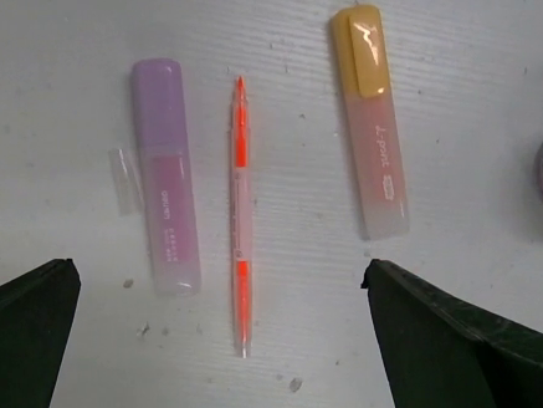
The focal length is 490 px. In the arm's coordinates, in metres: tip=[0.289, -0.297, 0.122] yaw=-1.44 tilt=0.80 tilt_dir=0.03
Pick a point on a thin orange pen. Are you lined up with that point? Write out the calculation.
Thin orange pen: at (240, 131)
Where the gripper would land if lowered vertically: (208, 227)
Error right in the picture ≈ 0.017 m
Error up in the picture ≈ 0.049 m
Picture right, in the arm's axes = (cos(yaw), sin(yaw)) = (cos(-1.44), sin(-1.44)) = (0.130, -0.991)
Picture up, in the arm's axes = (-sin(yaw), cos(yaw)) = (0.991, 0.130)
Move = error right · picture right + error up · picture up = 0.017 · (0.130, -0.991) + 0.049 · (0.991, 0.130) = (0.051, -0.010) m
Target = tip + move = (0.289, -0.297) + (0.051, -0.010) = (0.340, -0.307) m
Distance to move = √(0.051² + (-0.010)²) = 0.052 m
Lined up (within 0.02 m)? 0.052 ≥ 0.02, so no
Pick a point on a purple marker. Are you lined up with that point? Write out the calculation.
Purple marker: at (159, 116)
Where the gripper would land if lowered vertically: (208, 227)
Error right in the picture ≈ -0.023 m
Error up in the picture ≈ 0.056 m
Picture right, in the arm's axes = (cos(yaw), sin(yaw)) = (cos(-1.44), sin(-1.44)) = (0.130, -0.991)
Picture up, in the arm's axes = (-sin(yaw), cos(yaw)) = (0.991, 0.130)
Move = error right · picture right + error up · picture up = -0.023 · (0.130, -0.991) + 0.056 · (0.991, 0.130) = (0.053, 0.030) m
Target = tip + move = (0.289, -0.297) + (0.053, 0.030) = (0.342, -0.267) m
Distance to move = √(0.053² + 0.030²) = 0.061 m
Lined up (within 0.02 m)? 0.061 ≥ 0.02, so no
